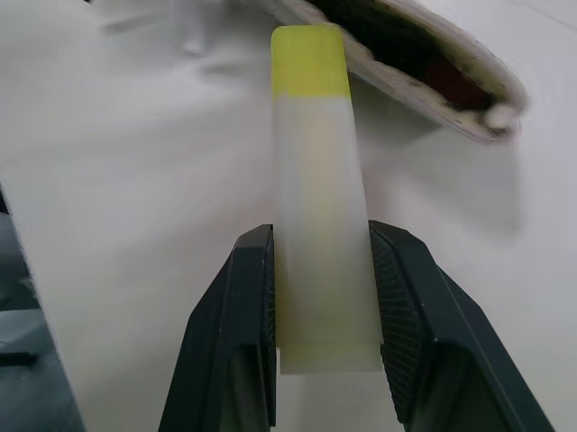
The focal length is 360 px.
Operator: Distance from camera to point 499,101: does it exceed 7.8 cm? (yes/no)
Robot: Yes.
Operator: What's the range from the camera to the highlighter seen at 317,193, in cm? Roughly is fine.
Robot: About 9 cm.
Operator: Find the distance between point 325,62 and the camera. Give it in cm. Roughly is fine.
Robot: About 11 cm.
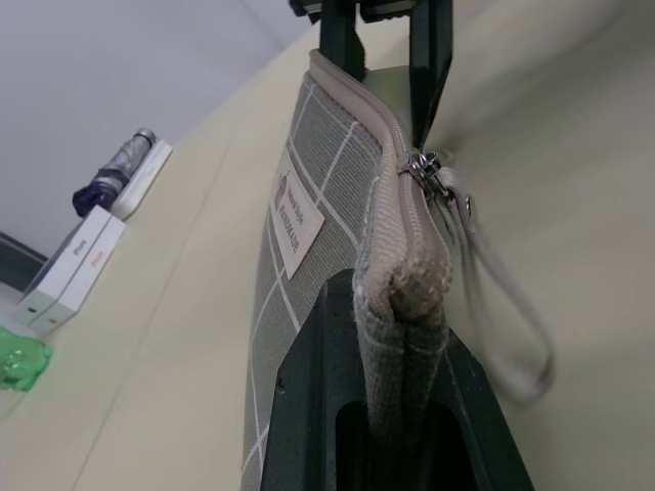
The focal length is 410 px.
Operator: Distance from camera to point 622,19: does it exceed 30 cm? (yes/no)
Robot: No.
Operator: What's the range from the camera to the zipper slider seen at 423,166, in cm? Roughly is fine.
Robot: About 9 cm.
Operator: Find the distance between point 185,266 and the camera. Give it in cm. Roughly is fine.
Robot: About 35 cm.
